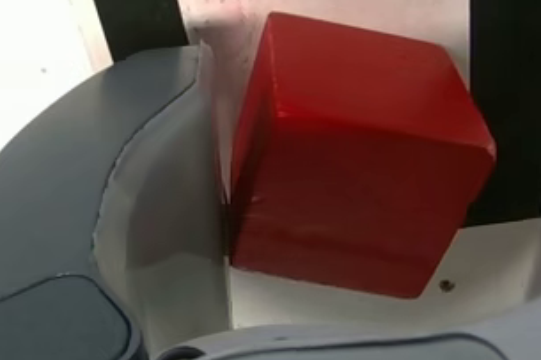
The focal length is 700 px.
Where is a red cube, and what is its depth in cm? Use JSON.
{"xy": [362, 156], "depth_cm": 12.1}
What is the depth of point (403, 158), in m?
0.121
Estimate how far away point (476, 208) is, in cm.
17.8
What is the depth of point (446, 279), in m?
0.192
